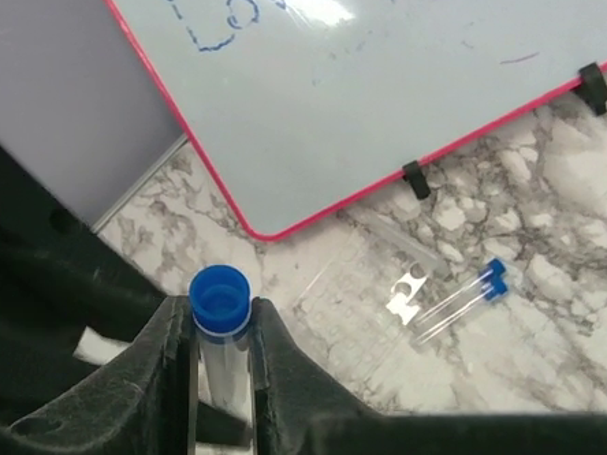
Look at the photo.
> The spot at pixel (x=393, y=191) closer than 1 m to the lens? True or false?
True.
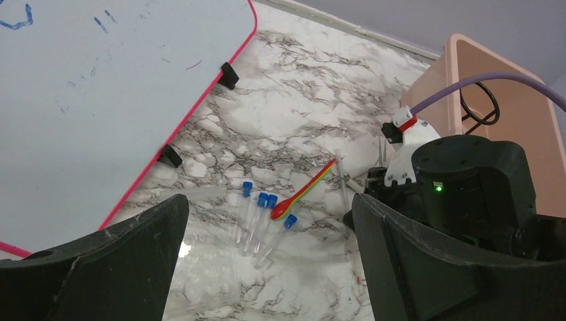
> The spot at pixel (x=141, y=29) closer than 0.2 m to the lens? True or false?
False.
